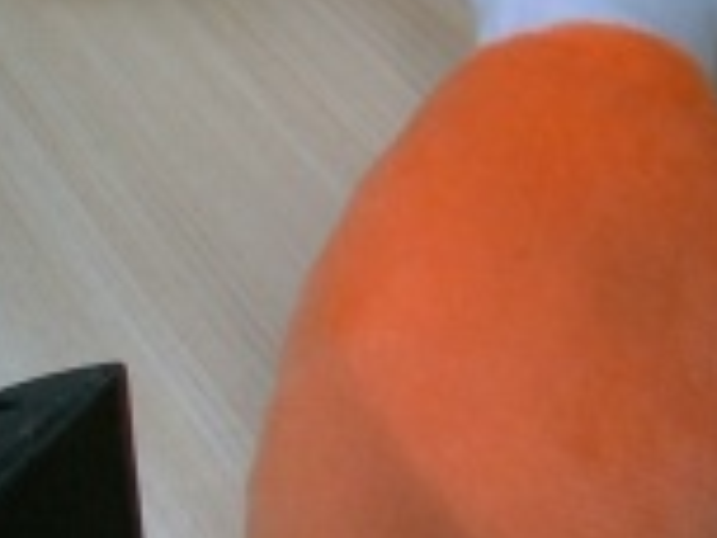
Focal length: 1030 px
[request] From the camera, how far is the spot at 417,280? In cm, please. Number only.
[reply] 13.1
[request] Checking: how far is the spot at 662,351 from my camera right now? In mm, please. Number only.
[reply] 121
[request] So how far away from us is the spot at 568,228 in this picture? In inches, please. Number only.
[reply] 5.0
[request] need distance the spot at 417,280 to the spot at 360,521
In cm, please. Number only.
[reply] 3.1
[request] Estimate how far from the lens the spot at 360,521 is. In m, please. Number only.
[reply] 0.122
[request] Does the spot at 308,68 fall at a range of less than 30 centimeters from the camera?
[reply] Yes
